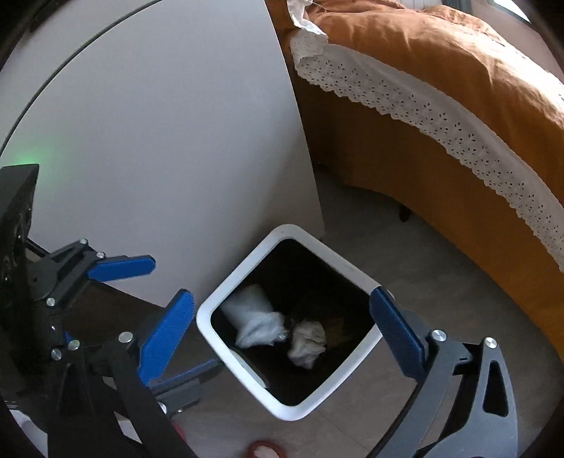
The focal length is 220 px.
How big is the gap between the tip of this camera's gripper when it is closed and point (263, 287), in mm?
231

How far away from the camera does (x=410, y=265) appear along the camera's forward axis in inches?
20.01

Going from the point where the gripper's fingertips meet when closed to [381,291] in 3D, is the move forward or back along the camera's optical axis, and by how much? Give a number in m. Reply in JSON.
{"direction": "back", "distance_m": 0.034}

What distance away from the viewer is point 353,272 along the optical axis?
0.847 feet

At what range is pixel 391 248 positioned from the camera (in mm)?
547

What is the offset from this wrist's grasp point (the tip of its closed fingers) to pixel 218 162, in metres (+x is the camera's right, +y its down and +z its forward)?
(-0.069, -0.112, 0.092)

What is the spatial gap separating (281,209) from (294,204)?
0.097ft

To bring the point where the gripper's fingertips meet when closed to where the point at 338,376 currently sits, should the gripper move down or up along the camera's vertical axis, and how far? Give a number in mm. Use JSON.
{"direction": "down", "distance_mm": 128}

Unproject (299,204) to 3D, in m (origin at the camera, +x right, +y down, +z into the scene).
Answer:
(0.032, -0.047, 0.380)

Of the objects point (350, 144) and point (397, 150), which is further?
point (350, 144)

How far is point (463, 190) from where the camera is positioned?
0.811 feet

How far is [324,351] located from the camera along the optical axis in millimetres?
397

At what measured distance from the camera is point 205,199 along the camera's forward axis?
0.779 ft

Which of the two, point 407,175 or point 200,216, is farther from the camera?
point 407,175

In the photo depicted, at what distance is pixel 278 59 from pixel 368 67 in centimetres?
13.7

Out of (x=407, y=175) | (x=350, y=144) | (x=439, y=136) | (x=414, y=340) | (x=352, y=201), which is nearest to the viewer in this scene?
(x=414, y=340)

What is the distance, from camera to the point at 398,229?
1.863 ft

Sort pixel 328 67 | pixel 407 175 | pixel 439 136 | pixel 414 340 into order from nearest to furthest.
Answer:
pixel 414 340 → pixel 439 136 → pixel 328 67 → pixel 407 175

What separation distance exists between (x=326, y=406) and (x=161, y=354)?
513 mm

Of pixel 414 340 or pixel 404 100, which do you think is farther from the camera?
pixel 404 100

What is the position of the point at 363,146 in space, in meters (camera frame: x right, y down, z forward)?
(0.164, -0.169, 0.385)

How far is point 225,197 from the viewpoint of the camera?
0.26 meters

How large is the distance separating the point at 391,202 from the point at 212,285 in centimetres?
56.8

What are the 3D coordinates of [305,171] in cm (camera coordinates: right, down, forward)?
(3.8, -9.7, 33.6)

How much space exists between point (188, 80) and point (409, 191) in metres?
0.43

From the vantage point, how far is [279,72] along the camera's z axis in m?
0.20

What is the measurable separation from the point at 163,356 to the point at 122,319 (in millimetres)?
810
